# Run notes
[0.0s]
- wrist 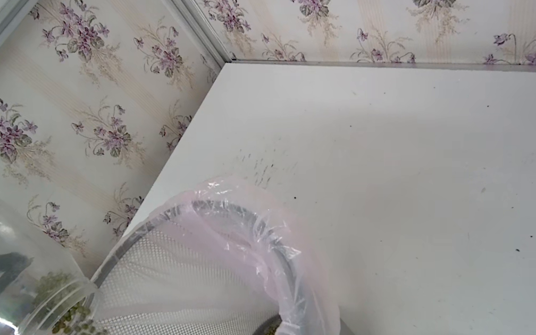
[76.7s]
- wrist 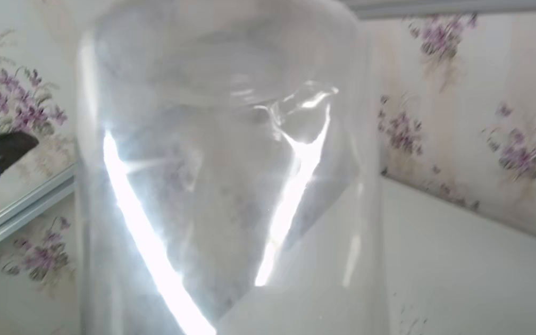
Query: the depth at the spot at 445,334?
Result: The camera is 54.0 cm from the spot at 445,334.
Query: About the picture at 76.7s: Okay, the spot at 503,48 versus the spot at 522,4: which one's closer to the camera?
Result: Should be the spot at 522,4.
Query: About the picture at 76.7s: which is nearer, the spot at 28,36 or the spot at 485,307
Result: It looks like the spot at 28,36 is nearer.
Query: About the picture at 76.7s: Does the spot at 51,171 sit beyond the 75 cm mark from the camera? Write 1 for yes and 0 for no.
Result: 0
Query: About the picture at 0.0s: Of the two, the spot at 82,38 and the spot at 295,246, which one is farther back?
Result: The farther one is the spot at 82,38.
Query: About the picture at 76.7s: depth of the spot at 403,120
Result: Looks like 75.5 cm.
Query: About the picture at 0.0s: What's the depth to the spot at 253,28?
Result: That's 80.5 cm.
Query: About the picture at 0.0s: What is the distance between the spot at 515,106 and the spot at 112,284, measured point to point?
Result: Somewhere around 55.5 cm.
